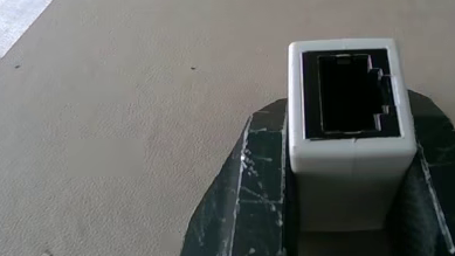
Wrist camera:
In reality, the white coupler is 19mm wide.
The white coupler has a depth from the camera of 70mm.
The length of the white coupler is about 34mm.
